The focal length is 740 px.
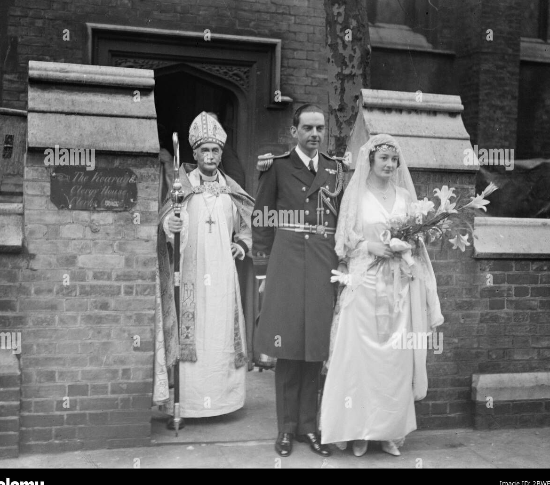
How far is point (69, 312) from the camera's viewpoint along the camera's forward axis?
4601 mm

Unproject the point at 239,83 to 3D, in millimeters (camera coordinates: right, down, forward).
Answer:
(-426, -1894, 8796)

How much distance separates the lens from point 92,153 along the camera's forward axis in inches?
181

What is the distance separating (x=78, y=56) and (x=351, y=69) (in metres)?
3.60

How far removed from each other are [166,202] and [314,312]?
1.44 metres

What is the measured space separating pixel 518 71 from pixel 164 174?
6.89m

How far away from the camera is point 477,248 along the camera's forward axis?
5282 mm

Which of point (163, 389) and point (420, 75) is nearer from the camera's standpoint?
point (163, 389)

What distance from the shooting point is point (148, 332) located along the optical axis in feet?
15.5

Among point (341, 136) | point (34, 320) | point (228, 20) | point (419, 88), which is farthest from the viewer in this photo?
point (419, 88)

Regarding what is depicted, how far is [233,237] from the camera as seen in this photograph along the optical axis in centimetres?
570

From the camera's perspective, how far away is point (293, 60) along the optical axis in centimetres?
878

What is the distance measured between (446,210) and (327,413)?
1466 millimetres

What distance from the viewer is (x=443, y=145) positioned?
5.28 metres

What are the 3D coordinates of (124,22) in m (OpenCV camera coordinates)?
(-1.69, -2.46, 8.29)

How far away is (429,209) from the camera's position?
14.7 ft

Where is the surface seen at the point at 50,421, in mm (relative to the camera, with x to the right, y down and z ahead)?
(-1396, 1111, 4587)

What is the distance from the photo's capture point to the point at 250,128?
8843 mm

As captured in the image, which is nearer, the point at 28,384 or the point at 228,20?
the point at 28,384

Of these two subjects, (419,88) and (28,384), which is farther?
(419,88)

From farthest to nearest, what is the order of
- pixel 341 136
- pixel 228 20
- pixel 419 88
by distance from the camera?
1. pixel 419 88
2. pixel 228 20
3. pixel 341 136

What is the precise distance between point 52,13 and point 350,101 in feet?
13.0

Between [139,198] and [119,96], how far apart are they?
27.8 inches
